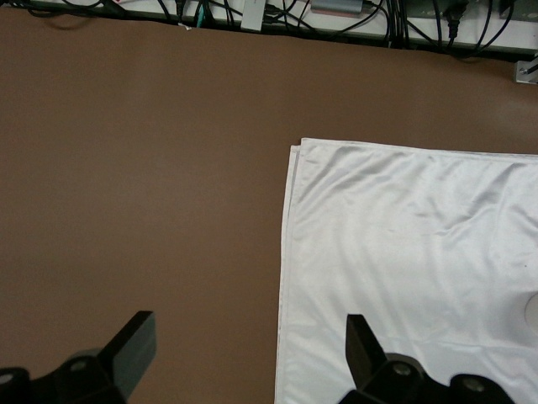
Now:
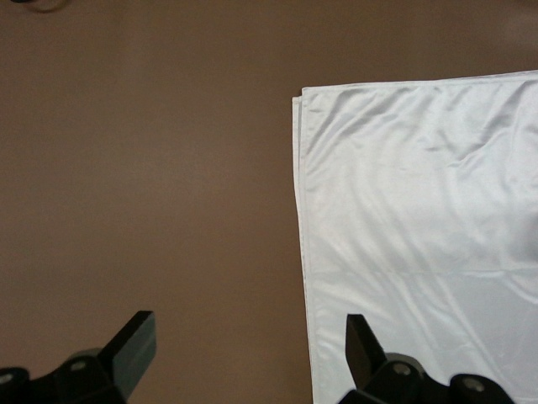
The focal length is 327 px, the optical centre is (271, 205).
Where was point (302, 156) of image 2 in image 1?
[293, 204]
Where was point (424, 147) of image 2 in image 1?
[414, 212]
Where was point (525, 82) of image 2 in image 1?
[513, 163]
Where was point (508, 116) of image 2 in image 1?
[496, 194]
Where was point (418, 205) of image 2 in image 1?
[401, 269]
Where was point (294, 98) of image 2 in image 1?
[293, 147]
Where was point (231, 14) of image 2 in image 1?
[243, 59]
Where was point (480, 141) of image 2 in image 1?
[467, 214]
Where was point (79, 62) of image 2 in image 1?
[86, 80]
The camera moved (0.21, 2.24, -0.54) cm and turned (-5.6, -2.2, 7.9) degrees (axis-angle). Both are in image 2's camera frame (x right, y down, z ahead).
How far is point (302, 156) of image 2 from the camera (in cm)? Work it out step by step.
In image 1: (293, 204)
Lens distortion: small
With the camera's turn undone = (293, 204) rotated by (5.6, 2.2, -7.9) degrees = (303, 168)
Parallax in y = 168 - 156 = 12 px
Pixels from centre = 168 - 205 = -37 px
Depth = (focal length × move down - pixels from centre × move ahead) / parallax = (327 × 2.24 - (-37) × (-0.54)) / 12 = (732.48 - 19.98) / 12 = 712.5 / 12 = 59.4 cm
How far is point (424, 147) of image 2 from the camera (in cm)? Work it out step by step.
In image 1: (414, 212)
Lens distortion: small
With the camera's turn undone = (414, 212) rotated by (5.6, 2.2, -7.9) degrees = (427, 159)
Parallax in y = 159 - 147 = 12 px
Pixels from centre = 159 - 205 = -46 px
Depth = (focal length × move down - pixels from centre × move ahead) / parallax = (327 × 2.24 - (-46) × (-0.54)) / 12 = (732.48 - 24.84) / 12 = 707.64 / 12 = 59.0 cm
